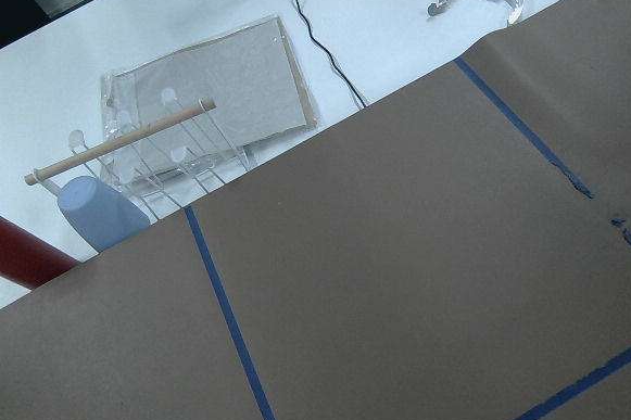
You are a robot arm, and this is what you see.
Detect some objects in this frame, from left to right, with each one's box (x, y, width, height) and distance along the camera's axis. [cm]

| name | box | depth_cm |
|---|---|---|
| red cylinder | [0, 217, 79, 72] | 62.8 |
| blue plastic cup | [58, 176, 92, 76] | 62.3 |
| clear plastic wrapped package | [101, 16, 216, 173] | 86.3 |

